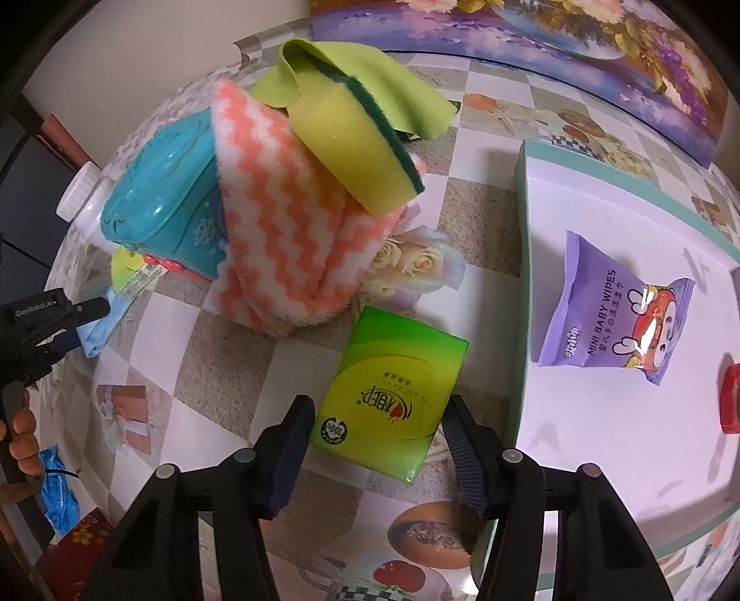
Q1. Pixel (x=249, y=464) is how far from the camera? Tell me briefly.
A1. 69 mm from the camera.

Q2. I'd like the distance from the camera to pixel (x=586, y=266). Tell me briefly.
A2. It's about 97 mm away.

Q3. I need the actual distance from pixel (x=560, y=337) to pixel (x=369, y=460), not the on-screen one. Tell me briefly.
A3. It comes to 98 mm.

Q4. How much distance lies between pixel (x=586, y=266) and pixel (x=500, y=347), point to point? Tell me briefly.
A4. Roughly 57 mm.

Q5. What is the direct line distance between pixel (x=296, y=534) and pixel (x=419, y=82)? Tell me briefly.
A5. It comes to 230 mm.

